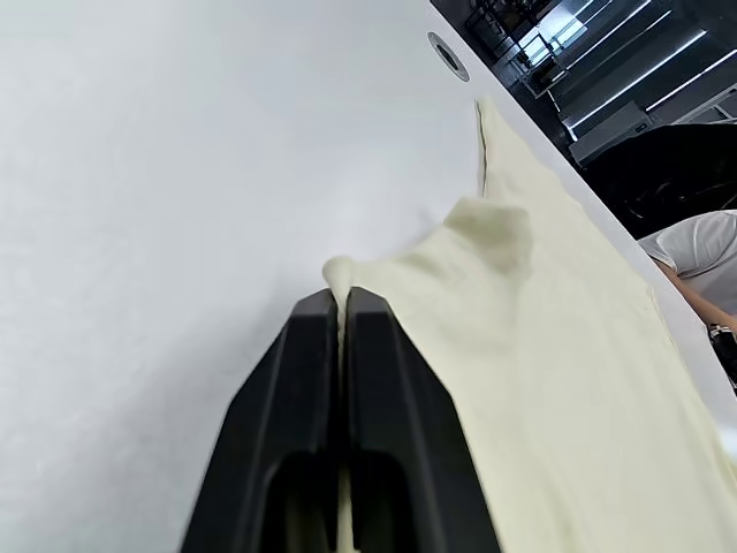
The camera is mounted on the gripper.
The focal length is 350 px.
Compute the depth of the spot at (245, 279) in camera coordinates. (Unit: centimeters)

11.2 centimeters

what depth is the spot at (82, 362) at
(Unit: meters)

0.081 meters

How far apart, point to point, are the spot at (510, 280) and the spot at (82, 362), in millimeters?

180 millimeters

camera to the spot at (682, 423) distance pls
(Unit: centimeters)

27.6 centimeters

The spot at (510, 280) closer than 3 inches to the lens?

No

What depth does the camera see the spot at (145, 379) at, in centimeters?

8.6 centimeters

